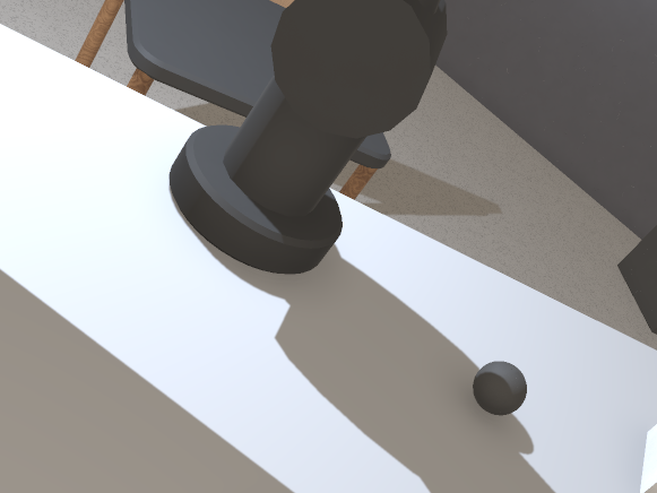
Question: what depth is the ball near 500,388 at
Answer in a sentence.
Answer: I'd say 24.9 inches.

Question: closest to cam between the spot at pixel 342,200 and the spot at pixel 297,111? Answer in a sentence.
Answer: The spot at pixel 297,111 is the nearer one.

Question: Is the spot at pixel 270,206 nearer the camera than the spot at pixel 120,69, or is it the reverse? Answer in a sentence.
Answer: The spot at pixel 270,206 is the nearer one.

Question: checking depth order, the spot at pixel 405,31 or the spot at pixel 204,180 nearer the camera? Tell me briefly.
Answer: Looks like the spot at pixel 405,31.

